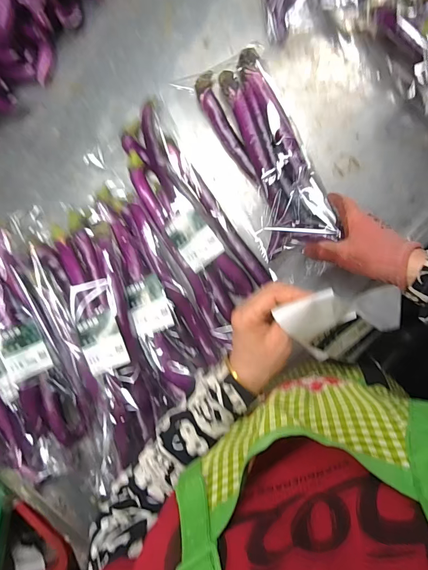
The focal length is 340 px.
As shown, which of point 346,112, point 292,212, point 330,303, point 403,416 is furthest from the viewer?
point 346,112

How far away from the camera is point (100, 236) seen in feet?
1.706

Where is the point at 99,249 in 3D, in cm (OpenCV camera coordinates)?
(-17.3, -5.4, 52.1)

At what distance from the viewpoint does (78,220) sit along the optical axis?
1.841ft

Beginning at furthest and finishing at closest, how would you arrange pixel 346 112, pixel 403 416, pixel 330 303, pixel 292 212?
1. pixel 346 112
2. pixel 292 212
3. pixel 330 303
4. pixel 403 416

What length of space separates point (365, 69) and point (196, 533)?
625mm

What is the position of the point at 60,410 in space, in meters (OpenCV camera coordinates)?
(-0.244, 0.199, 0.548)

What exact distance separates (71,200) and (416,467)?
58.1cm

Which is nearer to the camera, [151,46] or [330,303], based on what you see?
[330,303]

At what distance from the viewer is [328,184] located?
1.757ft

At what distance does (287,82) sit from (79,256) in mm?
422

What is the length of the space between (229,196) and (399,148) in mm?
266

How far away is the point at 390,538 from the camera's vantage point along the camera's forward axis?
196 mm

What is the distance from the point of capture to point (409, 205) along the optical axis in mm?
525

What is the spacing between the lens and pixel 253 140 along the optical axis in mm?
502

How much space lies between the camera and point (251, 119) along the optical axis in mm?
505

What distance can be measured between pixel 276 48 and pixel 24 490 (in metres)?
0.839

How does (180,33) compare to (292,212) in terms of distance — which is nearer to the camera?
(292,212)

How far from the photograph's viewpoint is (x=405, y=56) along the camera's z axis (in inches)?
18.97

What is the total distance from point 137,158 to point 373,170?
363mm

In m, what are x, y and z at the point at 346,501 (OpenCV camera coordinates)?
(0.086, 0.140, 0.224)

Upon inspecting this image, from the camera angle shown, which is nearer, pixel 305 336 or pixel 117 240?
pixel 305 336

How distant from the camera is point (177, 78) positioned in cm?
55.1
